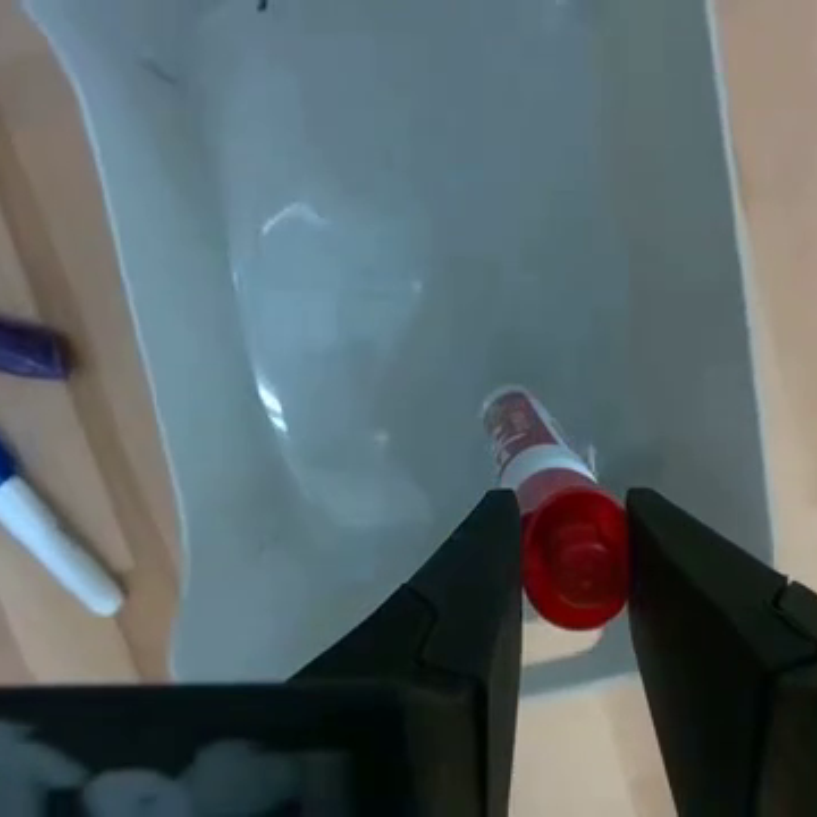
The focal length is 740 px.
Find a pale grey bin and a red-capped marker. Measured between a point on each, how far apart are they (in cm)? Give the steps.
Pale grey bin: at (477, 271), depth ≈ 23.0 cm
Red-capped marker: at (552, 511), depth ≈ 10.2 cm
Difference in the image plane ≈ 5.9 cm
Depth difference = 23.0 - 10.2 = 12.8 cm
Total distance = √(difference in the image plane² + depth difference²) = √(5.9² + 12.8²) = 14.1 cm
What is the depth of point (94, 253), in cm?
22.1
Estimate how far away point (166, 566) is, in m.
0.236
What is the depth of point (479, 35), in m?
0.221
